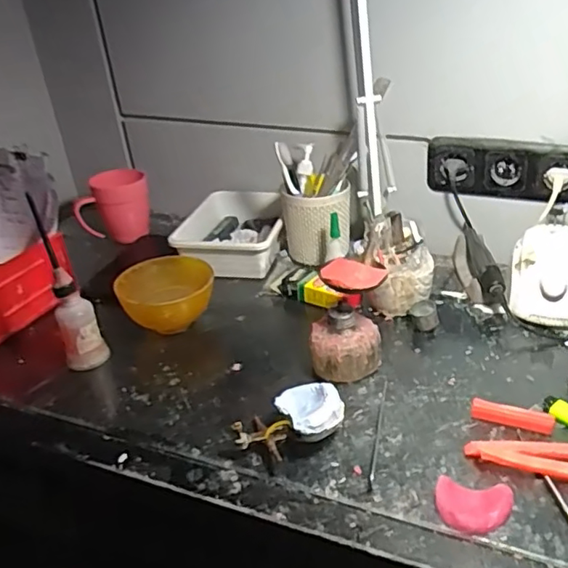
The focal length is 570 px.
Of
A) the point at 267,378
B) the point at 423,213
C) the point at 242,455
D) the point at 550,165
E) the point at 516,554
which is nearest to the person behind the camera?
the point at 516,554

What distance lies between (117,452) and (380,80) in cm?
54.4

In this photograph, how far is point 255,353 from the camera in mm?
658

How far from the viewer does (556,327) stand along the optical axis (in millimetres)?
633

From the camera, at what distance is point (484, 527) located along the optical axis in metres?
0.438

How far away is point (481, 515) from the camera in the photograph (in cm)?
44.5

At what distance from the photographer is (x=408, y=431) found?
1.758 ft

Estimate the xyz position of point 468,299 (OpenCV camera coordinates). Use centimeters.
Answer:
(24.2, 2.1, 71.4)

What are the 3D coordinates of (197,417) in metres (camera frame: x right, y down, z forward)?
(-0.079, 0.132, 0.592)

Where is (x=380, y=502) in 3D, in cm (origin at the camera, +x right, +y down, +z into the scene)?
(8.4, 18.3, 47.7)

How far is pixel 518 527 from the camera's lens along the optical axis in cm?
43.6

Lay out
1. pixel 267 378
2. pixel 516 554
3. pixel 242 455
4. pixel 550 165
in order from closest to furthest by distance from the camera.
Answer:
pixel 516 554 → pixel 242 455 → pixel 267 378 → pixel 550 165

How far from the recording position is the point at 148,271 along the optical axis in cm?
74.3

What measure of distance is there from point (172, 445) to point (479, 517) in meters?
0.285

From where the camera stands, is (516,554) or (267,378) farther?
(267,378)

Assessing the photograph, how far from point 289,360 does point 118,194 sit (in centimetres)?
39.9

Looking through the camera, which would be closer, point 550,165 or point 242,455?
point 242,455

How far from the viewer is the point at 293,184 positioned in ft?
2.533

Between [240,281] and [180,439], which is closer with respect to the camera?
[180,439]

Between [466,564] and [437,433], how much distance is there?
129mm

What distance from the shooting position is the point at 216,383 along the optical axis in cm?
63.1

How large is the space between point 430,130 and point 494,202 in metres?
0.139

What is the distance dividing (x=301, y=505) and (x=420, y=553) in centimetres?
10.6
